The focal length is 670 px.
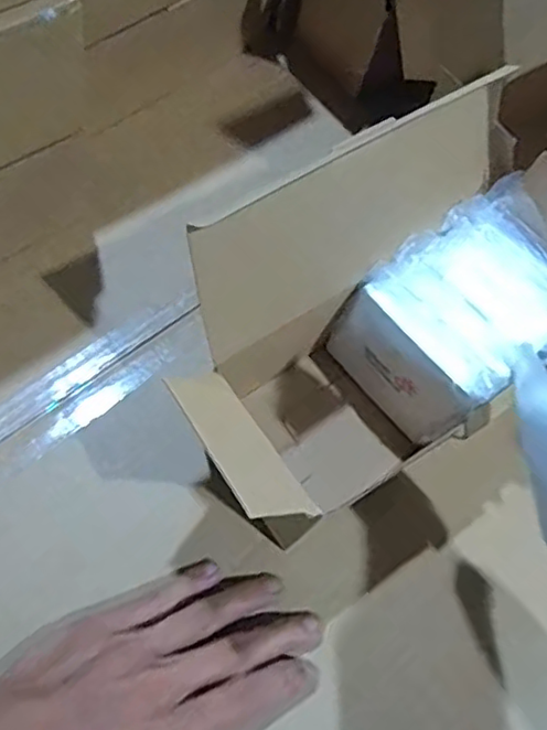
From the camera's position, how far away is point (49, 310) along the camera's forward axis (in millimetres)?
448

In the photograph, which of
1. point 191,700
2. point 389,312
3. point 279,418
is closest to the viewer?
point 191,700

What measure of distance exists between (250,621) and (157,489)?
90 mm

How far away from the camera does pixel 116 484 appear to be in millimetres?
420

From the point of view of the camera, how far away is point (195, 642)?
0.37 meters

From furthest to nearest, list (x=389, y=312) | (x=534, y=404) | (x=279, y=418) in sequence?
(x=279, y=418)
(x=389, y=312)
(x=534, y=404)

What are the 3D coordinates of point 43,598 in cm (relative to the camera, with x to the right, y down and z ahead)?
(-13.0, 12.7, 38.7)

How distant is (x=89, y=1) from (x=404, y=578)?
402 millimetres

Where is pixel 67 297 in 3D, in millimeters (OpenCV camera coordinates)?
(-144, -48, 455)

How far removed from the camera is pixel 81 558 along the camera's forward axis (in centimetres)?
39.9

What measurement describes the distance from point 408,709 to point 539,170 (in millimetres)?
306

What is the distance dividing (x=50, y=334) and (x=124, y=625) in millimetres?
185

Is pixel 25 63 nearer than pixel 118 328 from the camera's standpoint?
Yes

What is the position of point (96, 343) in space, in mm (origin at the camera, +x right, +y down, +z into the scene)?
(-120, -15, 448)

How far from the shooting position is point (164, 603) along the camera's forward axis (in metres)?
0.38

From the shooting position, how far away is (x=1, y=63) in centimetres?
31.2

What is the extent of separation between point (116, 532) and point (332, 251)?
0.21 m

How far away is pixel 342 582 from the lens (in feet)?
1.38

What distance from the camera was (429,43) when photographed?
472 millimetres

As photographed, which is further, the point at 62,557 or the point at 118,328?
the point at 118,328

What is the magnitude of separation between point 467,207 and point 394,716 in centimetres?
28.5

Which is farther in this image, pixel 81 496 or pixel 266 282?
pixel 81 496

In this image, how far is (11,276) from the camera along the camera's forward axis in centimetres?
44.9
